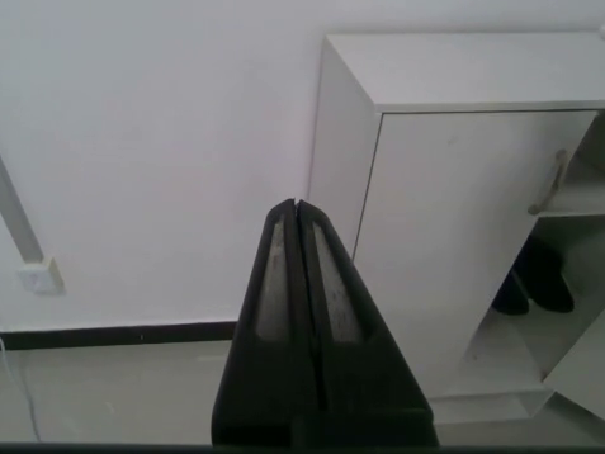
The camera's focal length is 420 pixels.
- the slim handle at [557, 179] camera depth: 56.0 cm
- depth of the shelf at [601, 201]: 76.4 cm
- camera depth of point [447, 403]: 106.1 cm
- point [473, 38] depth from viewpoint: 68.3 cm
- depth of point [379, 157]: 48.6 cm
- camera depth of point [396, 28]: 70.4 cm
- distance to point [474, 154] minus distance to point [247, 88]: -20.8 cm
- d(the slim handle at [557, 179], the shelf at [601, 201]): 27.8 cm
